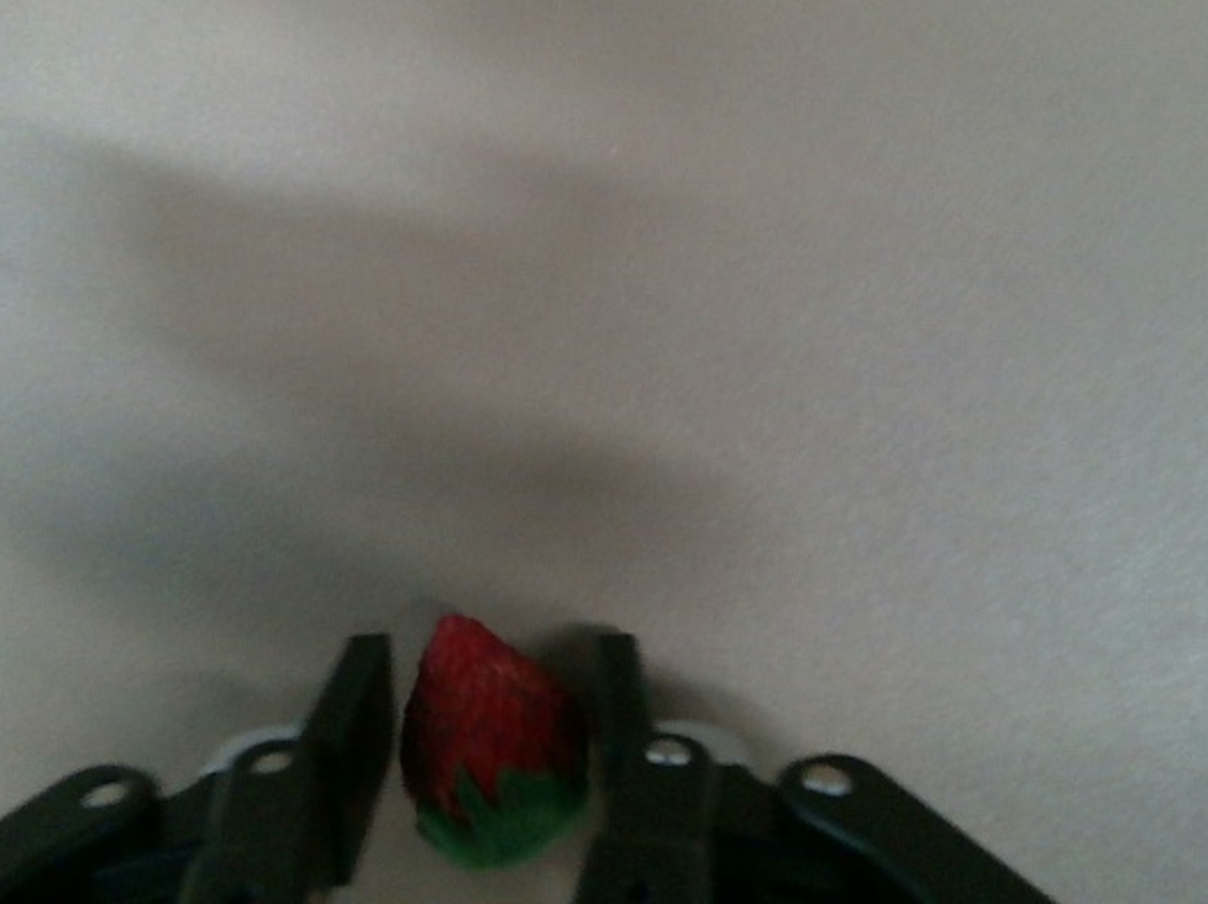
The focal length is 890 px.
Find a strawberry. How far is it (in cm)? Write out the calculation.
Pixel: (493, 744)
Endpoints: (401, 738), (585, 745)
Apparent size = √((585 - 401)² + (745 - 738)²) = 184 px
Physical size ≈ 2.8 cm
Depth = focal length × physical size / apparent size = 890 × 2.8 / 184 = 13.5 cm
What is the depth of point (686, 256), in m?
0.17
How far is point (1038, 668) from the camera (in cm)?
14.3
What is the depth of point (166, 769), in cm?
16.7
